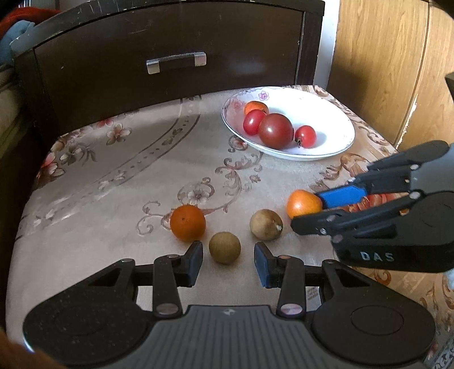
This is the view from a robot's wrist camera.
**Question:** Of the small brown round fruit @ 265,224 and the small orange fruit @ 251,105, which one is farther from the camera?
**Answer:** small orange fruit

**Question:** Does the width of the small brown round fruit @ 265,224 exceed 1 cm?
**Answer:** Yep.

